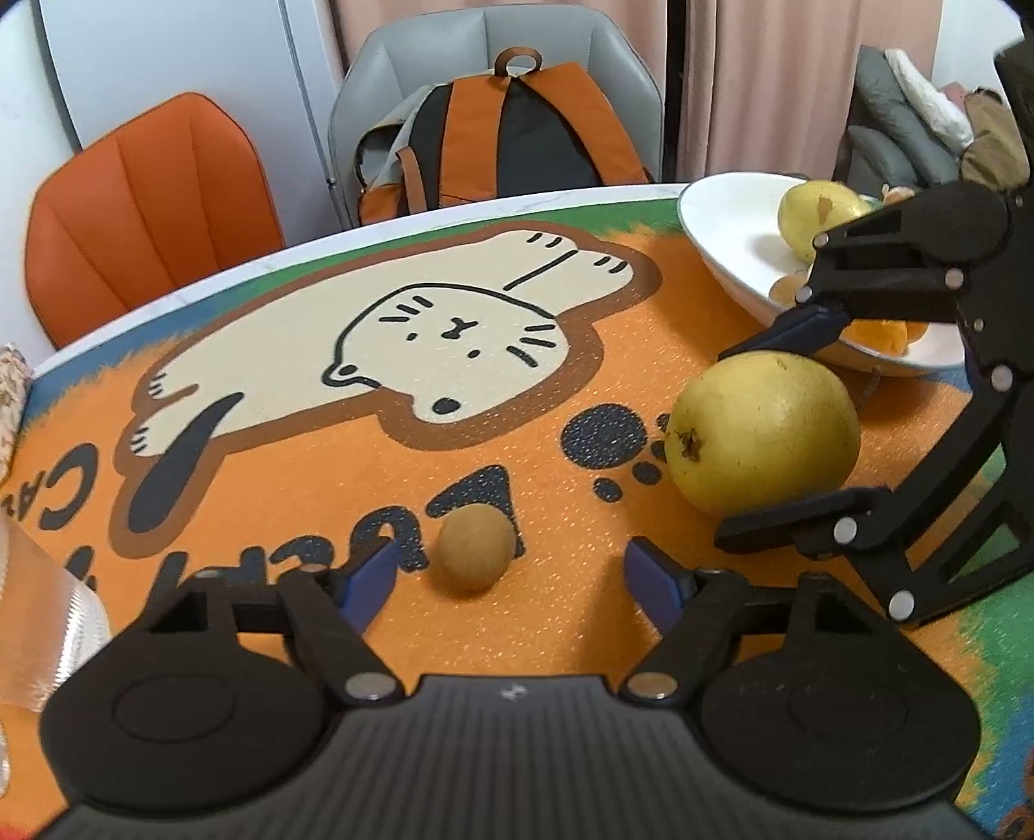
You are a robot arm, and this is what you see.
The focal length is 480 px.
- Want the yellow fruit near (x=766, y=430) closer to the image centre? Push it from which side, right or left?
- Right
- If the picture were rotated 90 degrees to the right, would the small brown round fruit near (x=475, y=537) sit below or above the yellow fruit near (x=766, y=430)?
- Above
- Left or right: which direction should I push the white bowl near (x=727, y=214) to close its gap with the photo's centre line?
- Left
